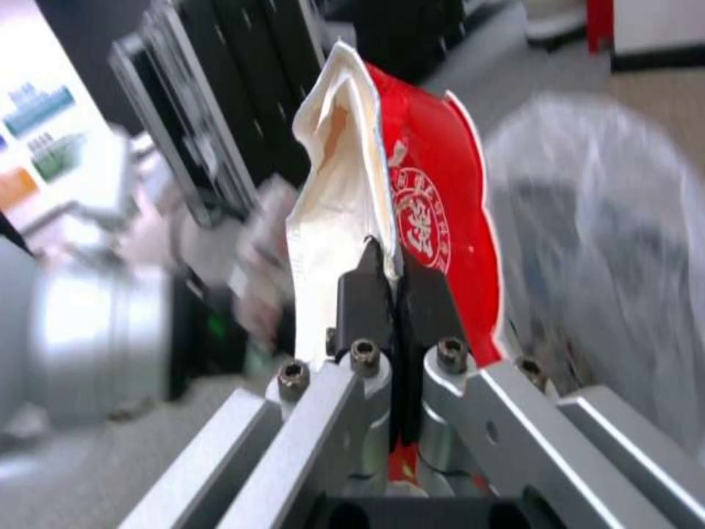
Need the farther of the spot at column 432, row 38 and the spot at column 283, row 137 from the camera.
Between the spot at column 432, row 38 and the spot at column 283, row 137, the one lying at greater depth is the spot at column 432, row 38.
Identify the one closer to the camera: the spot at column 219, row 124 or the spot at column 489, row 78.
Between the spot at column 219, row 124 and the spot at column 489, row 78, the one more in the foreground is the spot at column 219, row 124.
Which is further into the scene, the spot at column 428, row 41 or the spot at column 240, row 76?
Between the spot at column 428, row 41 and the spot at column 240, row 76, the greater distance from the camera belongs to the spot at column 428, row 41.
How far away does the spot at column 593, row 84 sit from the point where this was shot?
Relative to the camera, the spot at column 593, row 84 sits at a depth of 109cm.
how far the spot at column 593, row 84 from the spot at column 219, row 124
The spot at column 593, row 84 and the spot at column 219, row 124 sit about 123cm from each other.
